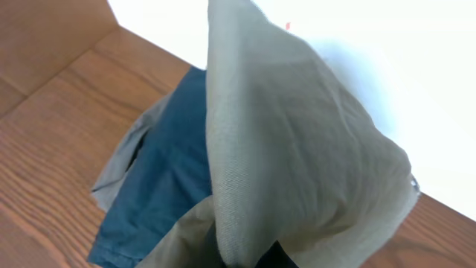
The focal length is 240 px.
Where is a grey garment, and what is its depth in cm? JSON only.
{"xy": [108, 185], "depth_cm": 32.7}
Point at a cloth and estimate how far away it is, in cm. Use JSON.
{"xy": [166, 186], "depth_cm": 29.3}
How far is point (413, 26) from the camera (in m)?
0.18
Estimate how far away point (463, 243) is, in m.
0.33
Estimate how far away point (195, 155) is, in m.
0.30
